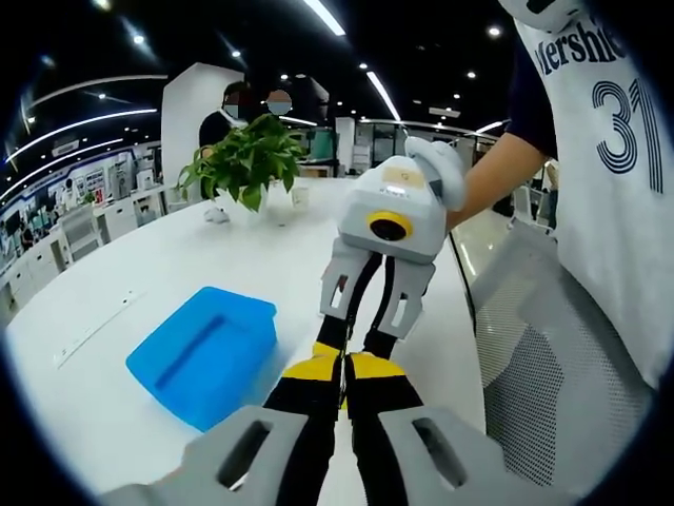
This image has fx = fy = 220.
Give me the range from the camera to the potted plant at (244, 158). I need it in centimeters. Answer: around 49 centimeters
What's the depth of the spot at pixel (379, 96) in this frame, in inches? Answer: around 165 inches
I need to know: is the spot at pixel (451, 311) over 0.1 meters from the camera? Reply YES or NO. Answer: YES
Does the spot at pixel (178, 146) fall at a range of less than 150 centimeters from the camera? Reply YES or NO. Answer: NO
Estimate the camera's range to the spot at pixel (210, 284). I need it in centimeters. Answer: around 36 centimeters
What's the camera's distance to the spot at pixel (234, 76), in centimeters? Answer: around 244 centimeters
